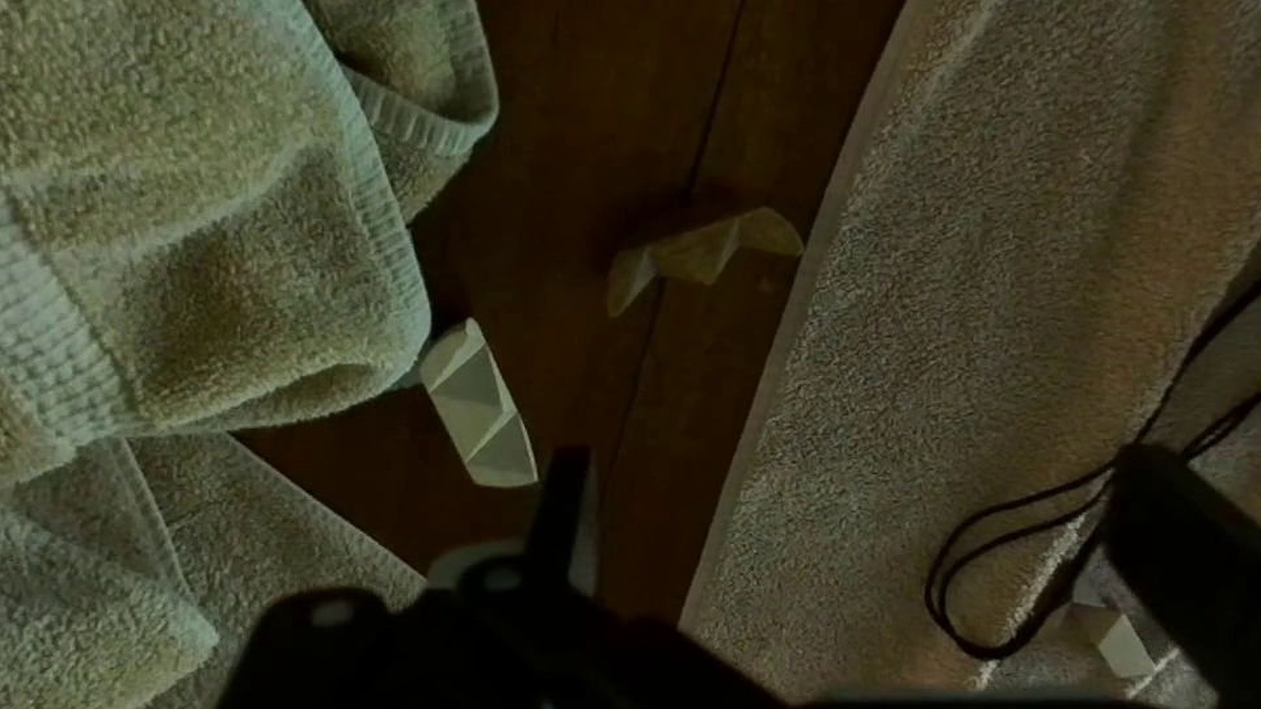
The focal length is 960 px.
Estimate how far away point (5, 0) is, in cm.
20.6
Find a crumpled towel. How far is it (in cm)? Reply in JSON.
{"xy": [251, 227], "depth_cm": 28.8}
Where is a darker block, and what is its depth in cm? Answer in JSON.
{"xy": [703, 250], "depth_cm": 34.7}
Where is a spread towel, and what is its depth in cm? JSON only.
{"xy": [931, 317], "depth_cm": 40.1}
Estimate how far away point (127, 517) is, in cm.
35.7
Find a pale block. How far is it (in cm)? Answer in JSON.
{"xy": [481, 409], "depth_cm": 35.9}
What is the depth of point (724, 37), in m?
0.334
